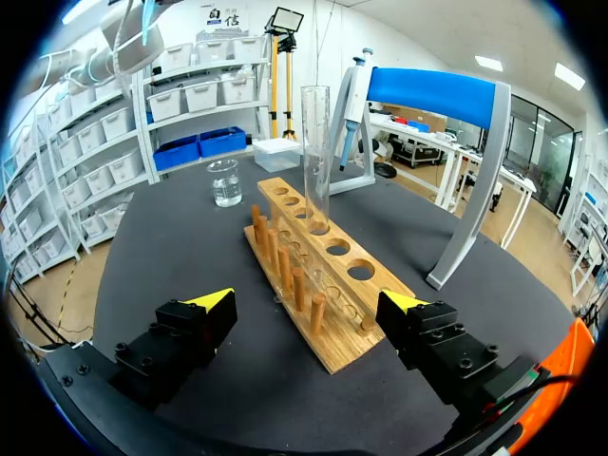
The camera sees the test tube located at <316, 151> at a depth of 14 centimeters.
The distance from the camera to pixel <167, 214> comes out to 37 centimeters.
Measured point to point, pixel <309, 116> and the test tube located at <316, 151> are 3 centimeters apart.
In camera coordinates, pixel <192, 297> has a depth of 21 centimeters.
The distance of pixel <167, 214> from pixel <191, 142> is about 184 centimeters.
Of pixel <419, 153> and pixel <223, 146>, the more distant from the viewpoint is pixel <419, 153>.
